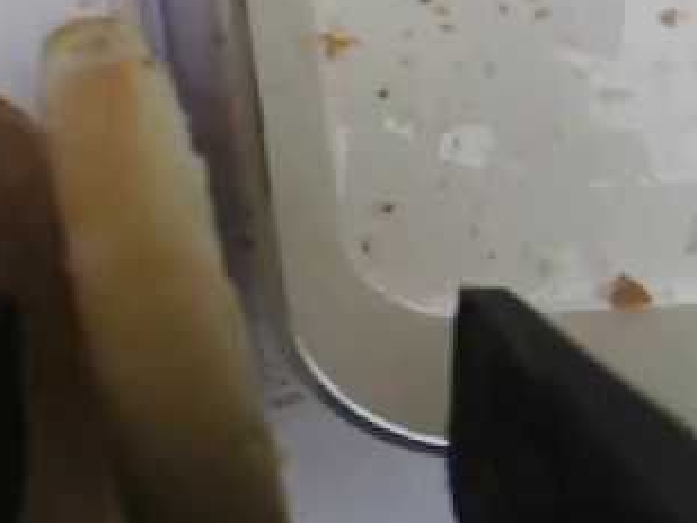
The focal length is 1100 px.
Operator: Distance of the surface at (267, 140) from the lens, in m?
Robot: Roughly 0.172 metres
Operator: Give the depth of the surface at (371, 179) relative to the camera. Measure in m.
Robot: Roughly 0.180 metres
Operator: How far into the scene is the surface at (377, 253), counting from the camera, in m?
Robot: Roughly 0.186 metres
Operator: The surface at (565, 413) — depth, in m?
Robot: Roughly 0.093 metres
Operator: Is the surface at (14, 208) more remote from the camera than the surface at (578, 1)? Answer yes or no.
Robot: No
